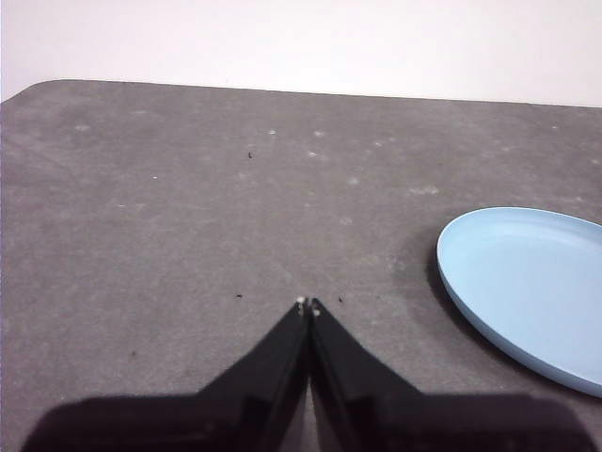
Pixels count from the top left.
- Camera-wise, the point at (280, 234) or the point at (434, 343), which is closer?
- The point at (434, 343).
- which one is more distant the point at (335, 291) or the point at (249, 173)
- The point at (249, 173).
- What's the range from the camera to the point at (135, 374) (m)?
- 0.247 m.
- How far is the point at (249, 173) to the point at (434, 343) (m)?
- 0.275 m.
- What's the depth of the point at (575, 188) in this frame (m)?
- 0.511 m.
